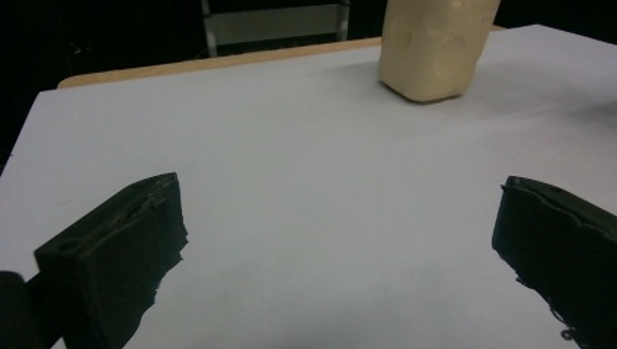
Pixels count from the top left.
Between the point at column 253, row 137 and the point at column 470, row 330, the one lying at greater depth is the point at column 253, row 137.
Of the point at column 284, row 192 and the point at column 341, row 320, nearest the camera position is the point at column 341, row 320.
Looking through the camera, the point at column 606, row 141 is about 0.28 metres away.
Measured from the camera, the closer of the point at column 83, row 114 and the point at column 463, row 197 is the point at column 463, row 197.
